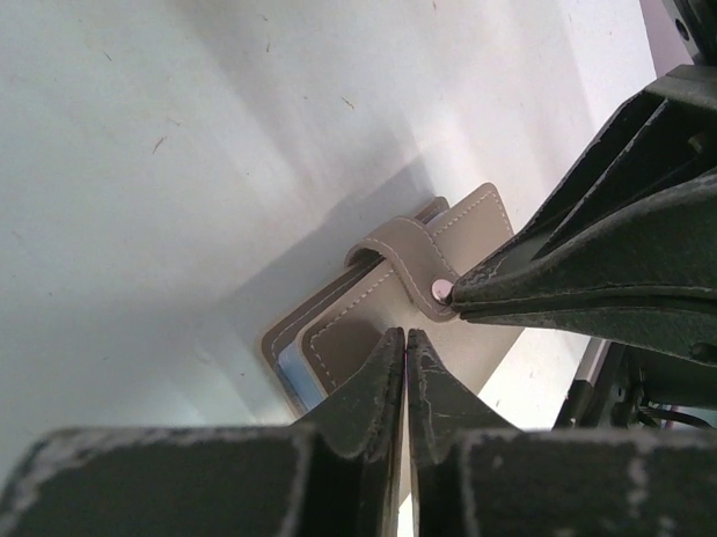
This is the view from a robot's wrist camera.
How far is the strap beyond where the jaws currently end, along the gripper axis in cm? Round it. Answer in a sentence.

Ignoring sideways offset, the strap is ahead of the fingertips along the gripper's axis by 3 cm.

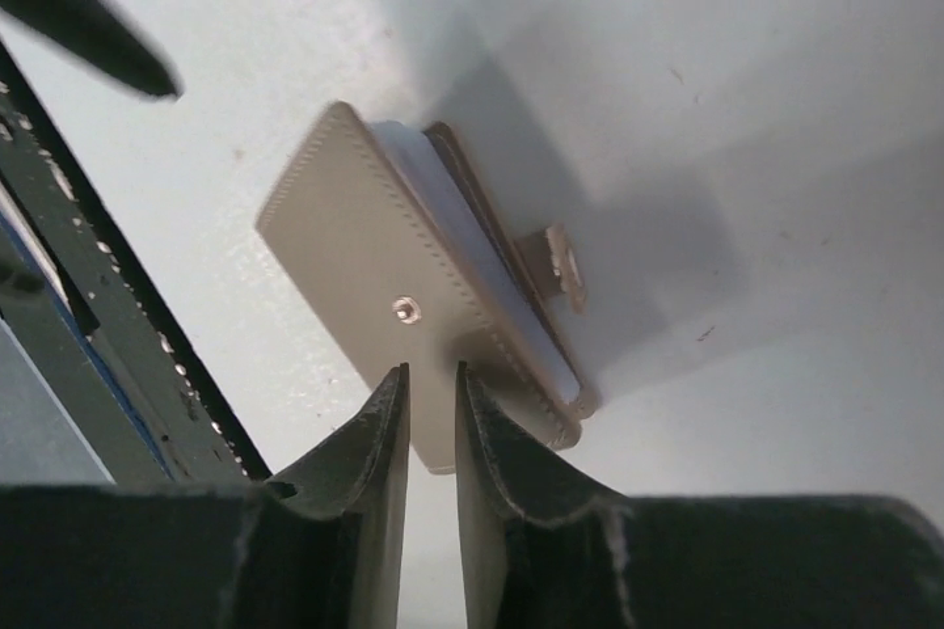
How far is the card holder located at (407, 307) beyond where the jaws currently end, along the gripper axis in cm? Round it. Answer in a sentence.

Ignoring sideways offset, the card holder is ahead of the fingertips along the gripper's axis by 2 cm.

